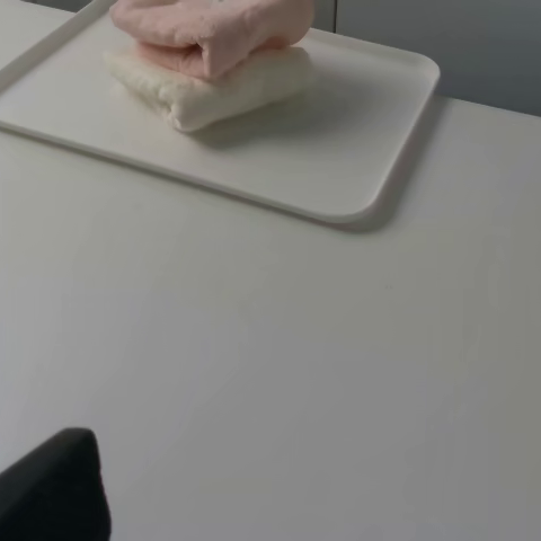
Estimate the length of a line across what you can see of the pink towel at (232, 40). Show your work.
Physical size: about 14.1 cm
Edge pixels: (136, 40), (299, 40)
Apparent size = 299 - 136 = 163 px
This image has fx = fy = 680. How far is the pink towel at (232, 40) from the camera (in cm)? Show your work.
Depth = focal length * physical size / apparent size = 680 * 14.1 / 163 = 58.8 cm
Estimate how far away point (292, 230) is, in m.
0.524
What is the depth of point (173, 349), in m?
0.442
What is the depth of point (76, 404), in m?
0.413
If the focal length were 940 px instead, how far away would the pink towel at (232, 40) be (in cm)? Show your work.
Depth = focal length * physical size / apparent size = 940 * 14.1 / 163 = 81.3 cm
